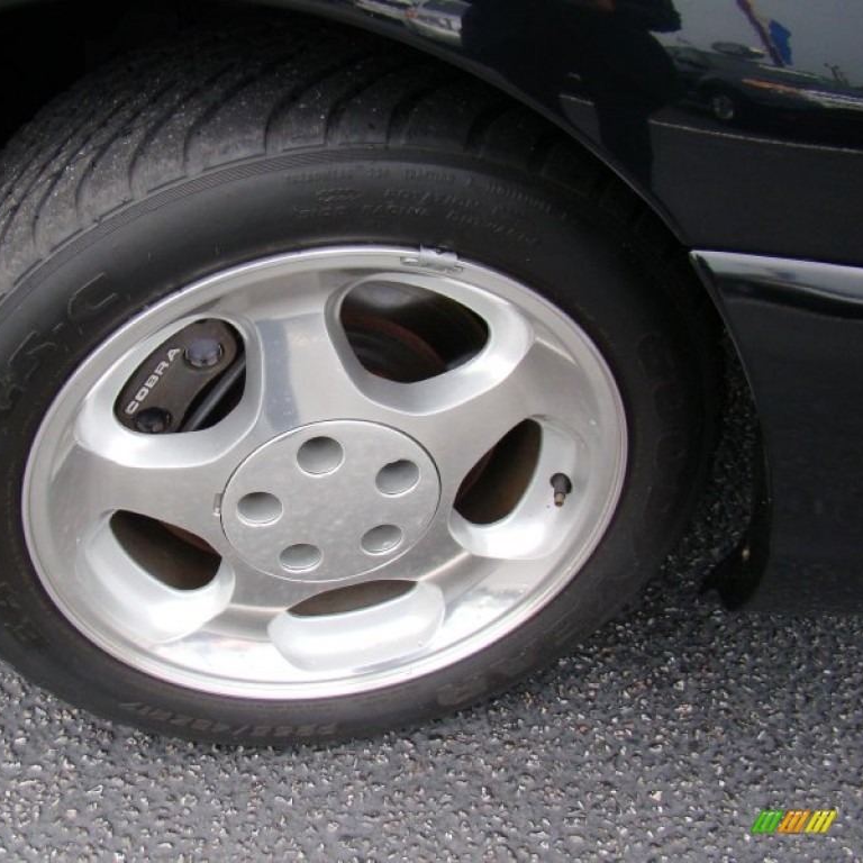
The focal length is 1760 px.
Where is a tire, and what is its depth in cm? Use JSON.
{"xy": [297, 391], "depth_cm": 134.5}
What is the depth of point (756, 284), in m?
1.229
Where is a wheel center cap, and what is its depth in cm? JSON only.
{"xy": [329, 500], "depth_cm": 140.0}
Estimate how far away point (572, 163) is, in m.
1.246
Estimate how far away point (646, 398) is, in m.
1.342
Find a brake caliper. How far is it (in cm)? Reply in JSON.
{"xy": [179, 379], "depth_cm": 137.8}
